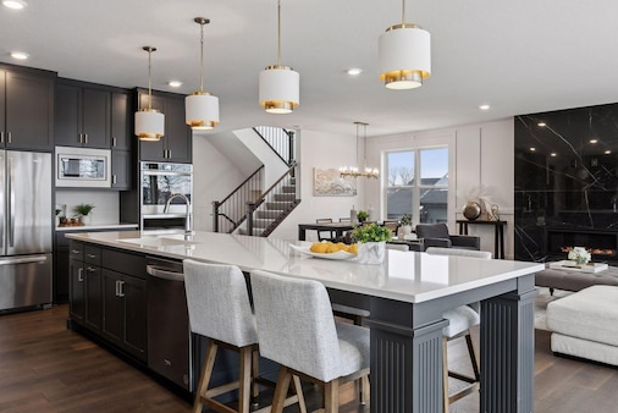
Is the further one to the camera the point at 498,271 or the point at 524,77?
the point at 524,77

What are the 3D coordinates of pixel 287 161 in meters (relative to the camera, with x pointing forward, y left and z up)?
(11.60, 0.50, 1.05)

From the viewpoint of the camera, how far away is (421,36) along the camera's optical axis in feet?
7.86

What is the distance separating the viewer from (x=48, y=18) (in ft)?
12.9

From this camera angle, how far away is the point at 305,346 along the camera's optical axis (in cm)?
193

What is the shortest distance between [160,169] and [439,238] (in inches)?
155

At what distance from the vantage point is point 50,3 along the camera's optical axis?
362 cm

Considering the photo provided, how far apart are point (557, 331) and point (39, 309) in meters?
5.12

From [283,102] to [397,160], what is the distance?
26.2 ft

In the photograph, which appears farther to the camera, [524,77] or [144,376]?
[524,77]

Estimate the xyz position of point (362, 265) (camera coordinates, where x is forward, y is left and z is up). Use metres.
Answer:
(2.50, -0.27, -0.30)

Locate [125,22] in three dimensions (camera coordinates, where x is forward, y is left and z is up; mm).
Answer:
(4025, 1500, 1500)

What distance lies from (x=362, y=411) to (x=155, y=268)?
1490 mm

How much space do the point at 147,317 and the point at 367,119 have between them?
628 cm

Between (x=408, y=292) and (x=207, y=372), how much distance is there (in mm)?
1331

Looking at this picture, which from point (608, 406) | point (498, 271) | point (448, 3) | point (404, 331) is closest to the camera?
point (404, 331)

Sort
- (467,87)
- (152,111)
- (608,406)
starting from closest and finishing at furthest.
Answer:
(608,406) < (152,111) < (467,87)

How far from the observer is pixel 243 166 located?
11796 mm

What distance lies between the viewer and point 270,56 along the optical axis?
16.3 ft

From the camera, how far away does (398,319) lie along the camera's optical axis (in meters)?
1.79

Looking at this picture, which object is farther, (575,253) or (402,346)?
(575,253)

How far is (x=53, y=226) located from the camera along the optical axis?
5.45 metres

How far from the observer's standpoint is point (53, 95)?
18.1 feet
